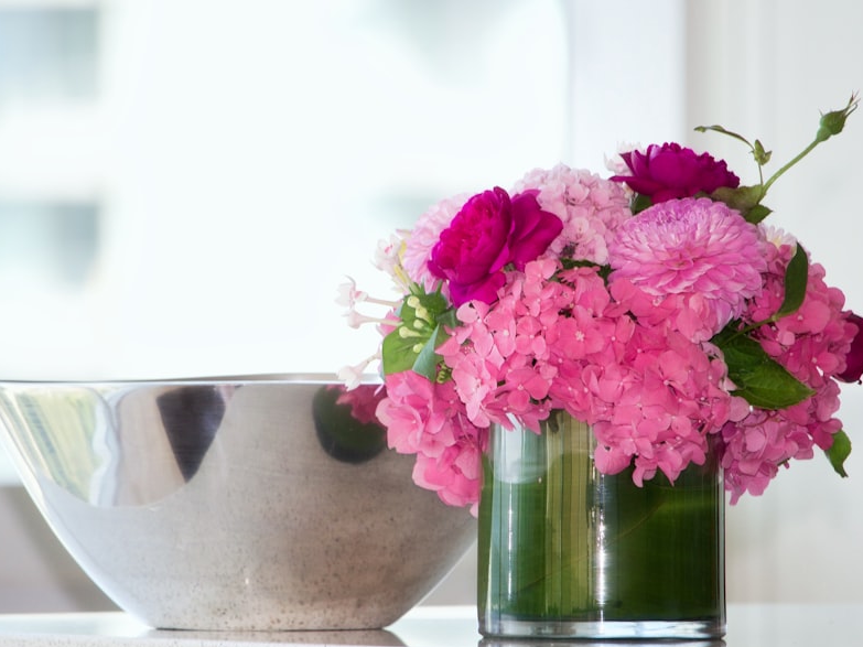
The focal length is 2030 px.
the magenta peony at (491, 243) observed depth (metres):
1.025
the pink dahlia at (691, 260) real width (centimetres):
7.7
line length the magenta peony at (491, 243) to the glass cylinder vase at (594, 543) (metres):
0.165
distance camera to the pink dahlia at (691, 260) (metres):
1.015
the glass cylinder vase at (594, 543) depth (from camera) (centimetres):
104.6
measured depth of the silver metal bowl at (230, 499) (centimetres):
114.5
